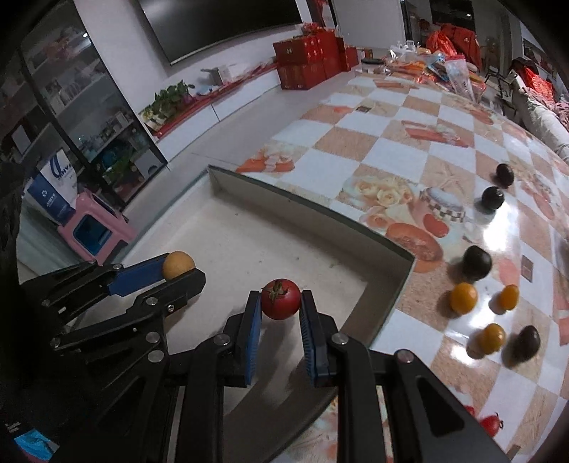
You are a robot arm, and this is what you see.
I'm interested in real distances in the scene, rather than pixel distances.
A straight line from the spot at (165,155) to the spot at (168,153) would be 2 cm long.
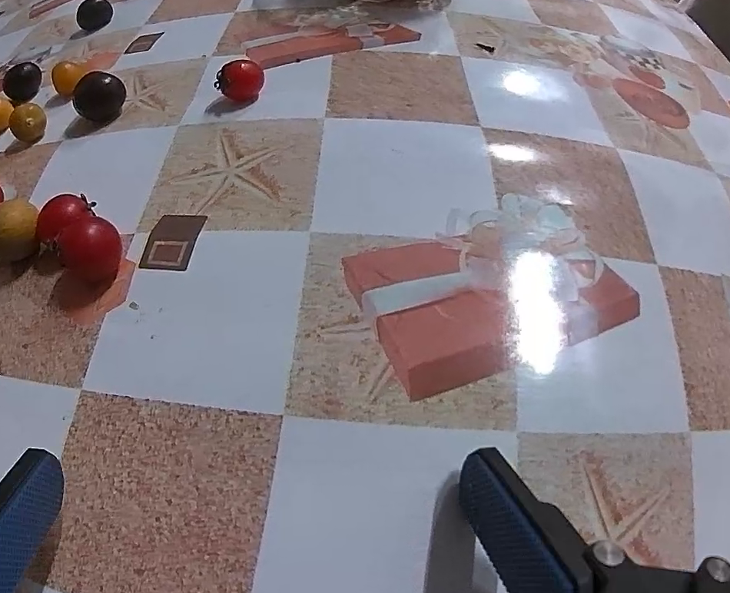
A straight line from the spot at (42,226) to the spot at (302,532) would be 14 cm long.
